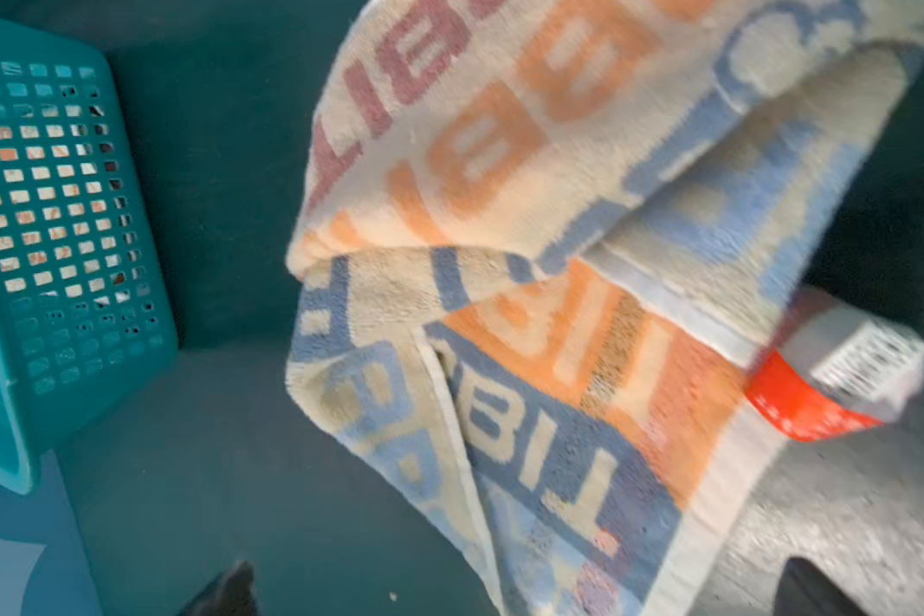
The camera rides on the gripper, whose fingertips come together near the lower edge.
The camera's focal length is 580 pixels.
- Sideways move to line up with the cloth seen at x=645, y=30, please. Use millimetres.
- right: 41 mm
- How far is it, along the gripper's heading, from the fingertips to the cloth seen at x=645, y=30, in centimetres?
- 10.7 cm
